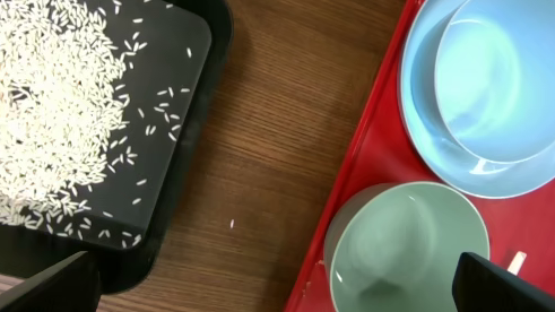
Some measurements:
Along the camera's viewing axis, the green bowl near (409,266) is 12 in out.
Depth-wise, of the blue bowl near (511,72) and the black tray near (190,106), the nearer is the black tray.
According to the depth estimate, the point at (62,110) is 9 in from the camera.
